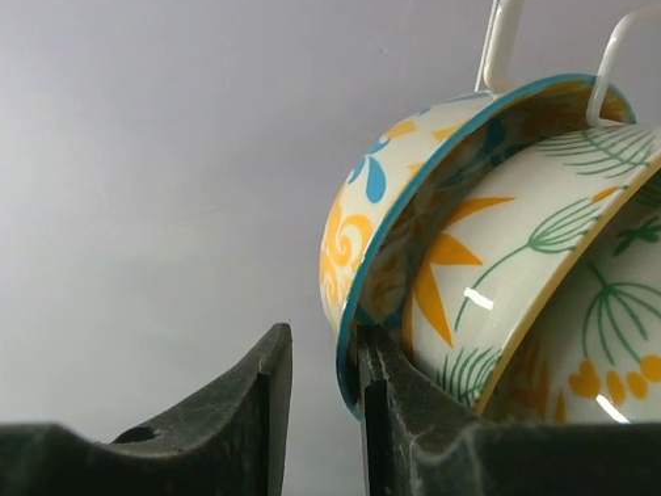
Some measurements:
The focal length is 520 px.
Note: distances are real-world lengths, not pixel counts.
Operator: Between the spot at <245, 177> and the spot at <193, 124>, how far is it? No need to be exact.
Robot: 6 centimeters
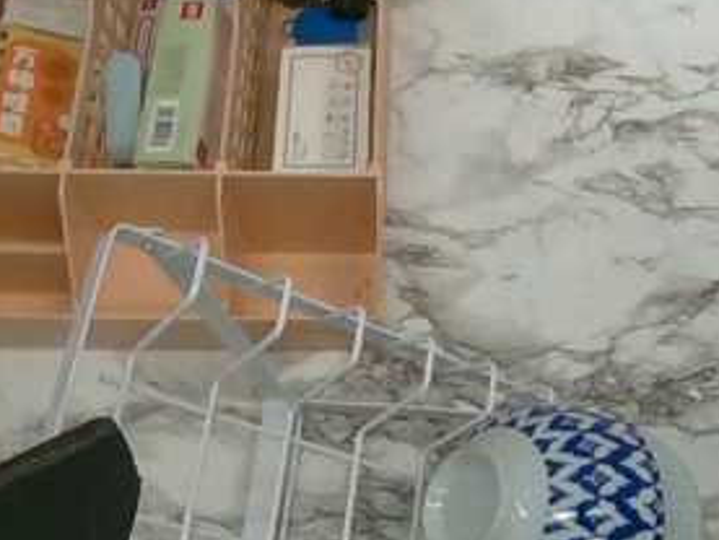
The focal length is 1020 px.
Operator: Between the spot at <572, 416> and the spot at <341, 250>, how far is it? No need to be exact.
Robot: 23 centimeters
